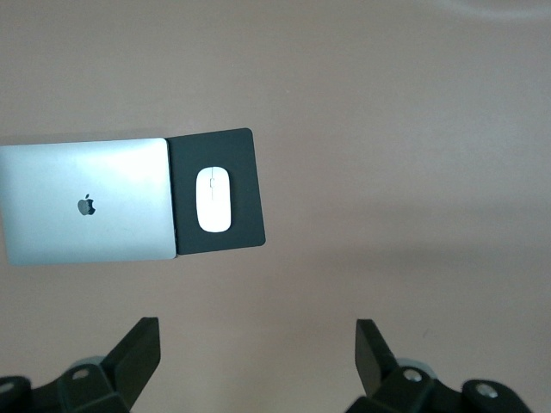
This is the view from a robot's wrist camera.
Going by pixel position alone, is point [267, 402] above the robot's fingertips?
no
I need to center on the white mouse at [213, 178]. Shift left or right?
left
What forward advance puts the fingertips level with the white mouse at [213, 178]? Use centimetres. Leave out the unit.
41.6
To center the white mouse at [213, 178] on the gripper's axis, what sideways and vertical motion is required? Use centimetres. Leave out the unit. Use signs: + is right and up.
-10.2, 8.0
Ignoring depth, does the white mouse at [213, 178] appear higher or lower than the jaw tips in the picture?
higher
